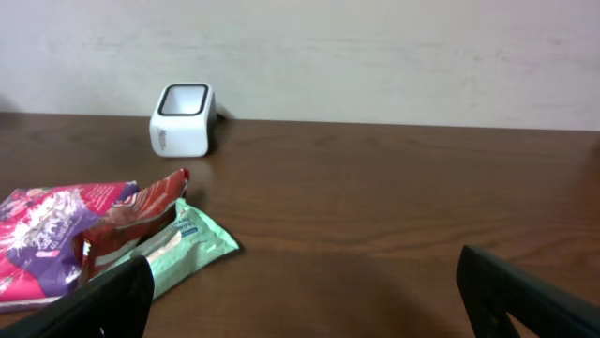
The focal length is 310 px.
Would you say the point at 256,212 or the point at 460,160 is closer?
the point at 256,212

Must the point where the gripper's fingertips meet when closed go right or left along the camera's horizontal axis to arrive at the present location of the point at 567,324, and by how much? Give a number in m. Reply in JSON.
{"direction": "right", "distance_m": 0.051}

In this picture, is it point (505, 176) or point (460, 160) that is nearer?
point (505, 176)

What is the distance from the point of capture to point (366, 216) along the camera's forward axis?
1.191 feet

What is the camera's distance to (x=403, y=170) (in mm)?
452

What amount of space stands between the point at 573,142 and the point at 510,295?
650 millimetres

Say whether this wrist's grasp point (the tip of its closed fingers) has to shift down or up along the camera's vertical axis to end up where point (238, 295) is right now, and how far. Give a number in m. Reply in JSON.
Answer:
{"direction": "down", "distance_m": 0.079}

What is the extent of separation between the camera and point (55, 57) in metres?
0.570

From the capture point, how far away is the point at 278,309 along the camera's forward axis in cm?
26.0

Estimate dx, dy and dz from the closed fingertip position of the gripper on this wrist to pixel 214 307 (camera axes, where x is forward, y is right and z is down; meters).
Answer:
(0.166, -0.071, 0.086)

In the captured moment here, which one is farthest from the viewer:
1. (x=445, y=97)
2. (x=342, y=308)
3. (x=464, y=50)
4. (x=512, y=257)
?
(x=445, y=97)

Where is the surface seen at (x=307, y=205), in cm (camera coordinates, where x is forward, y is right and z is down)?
(38.0, 1.2, 4.7)

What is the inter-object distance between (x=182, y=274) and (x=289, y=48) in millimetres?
414

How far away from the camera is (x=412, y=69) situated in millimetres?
544

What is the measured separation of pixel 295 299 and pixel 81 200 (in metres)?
0.225

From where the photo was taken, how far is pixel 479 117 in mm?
585

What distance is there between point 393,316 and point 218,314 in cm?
14.7

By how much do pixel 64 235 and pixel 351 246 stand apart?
0.869ft

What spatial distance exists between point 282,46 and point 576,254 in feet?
1.613

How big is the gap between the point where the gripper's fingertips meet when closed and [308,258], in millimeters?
220

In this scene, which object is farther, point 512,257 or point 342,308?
point 512,257

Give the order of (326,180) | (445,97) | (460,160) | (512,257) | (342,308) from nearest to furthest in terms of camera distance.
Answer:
(342,308) < (512,257) < (326,180) < (460,160) < (445,97)

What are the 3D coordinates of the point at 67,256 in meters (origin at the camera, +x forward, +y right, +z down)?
(0.242, -0.185, 0.071)

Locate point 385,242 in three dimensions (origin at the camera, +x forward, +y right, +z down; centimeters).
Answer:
(32.7, 9.5, 8.1)

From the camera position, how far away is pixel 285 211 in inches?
14.54

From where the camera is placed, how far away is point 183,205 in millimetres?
299

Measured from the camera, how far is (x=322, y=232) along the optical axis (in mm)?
339
